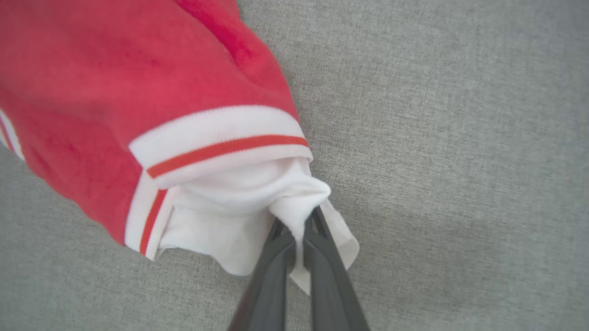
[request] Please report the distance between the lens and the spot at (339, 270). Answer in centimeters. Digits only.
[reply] 6.3
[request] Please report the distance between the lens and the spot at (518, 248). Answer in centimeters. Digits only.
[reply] 11.2
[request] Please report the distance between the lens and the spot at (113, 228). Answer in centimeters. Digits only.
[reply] 10.6
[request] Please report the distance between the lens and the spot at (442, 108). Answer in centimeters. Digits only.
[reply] 11.9
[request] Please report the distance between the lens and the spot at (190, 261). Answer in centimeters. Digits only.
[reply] 11.7
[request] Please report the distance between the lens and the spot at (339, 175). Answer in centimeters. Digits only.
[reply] 11.7
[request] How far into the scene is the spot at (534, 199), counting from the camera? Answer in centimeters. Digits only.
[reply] 11.4
